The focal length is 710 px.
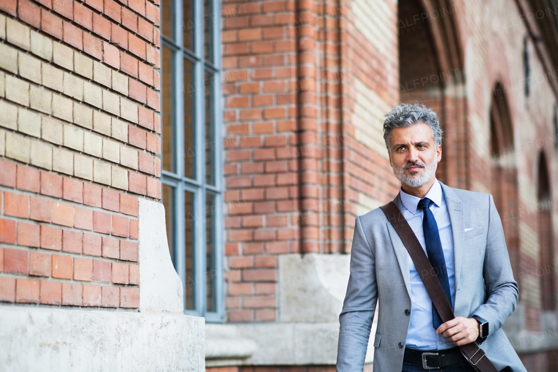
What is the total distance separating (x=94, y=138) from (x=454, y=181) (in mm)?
6541

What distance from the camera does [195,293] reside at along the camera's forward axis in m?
4.48

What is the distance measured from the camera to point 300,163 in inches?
187

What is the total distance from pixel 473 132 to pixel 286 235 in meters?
4.90

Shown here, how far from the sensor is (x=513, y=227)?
11964mm

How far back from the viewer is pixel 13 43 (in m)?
2.34

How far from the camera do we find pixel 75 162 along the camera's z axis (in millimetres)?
2602

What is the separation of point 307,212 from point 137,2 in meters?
2.03

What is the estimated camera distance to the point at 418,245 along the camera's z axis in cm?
277

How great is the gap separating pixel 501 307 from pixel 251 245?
2.39 meters

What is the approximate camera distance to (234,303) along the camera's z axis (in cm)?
475

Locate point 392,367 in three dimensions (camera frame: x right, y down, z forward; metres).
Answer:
(0.43, 0.69, 2.70)

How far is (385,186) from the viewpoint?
5.57 m

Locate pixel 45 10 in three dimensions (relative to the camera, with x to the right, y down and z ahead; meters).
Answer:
(-0.82, -0.62, 2.50)

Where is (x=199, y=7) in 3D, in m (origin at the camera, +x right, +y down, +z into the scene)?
(-0.53, -1.20, 4.76)

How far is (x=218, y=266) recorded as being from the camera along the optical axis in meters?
4.74

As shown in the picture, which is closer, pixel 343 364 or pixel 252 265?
pixel 343 364

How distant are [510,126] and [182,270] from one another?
8870 millimetres

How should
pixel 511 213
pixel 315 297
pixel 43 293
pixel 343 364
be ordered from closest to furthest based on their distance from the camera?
pixel 43 293 < pixel 343 364 < pixel 315 297 < pixel 511 213

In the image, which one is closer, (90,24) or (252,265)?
(90,24)

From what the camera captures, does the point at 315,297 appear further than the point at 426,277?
Yes

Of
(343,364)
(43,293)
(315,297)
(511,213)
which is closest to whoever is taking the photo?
(43,293)

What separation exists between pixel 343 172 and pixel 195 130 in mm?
1018
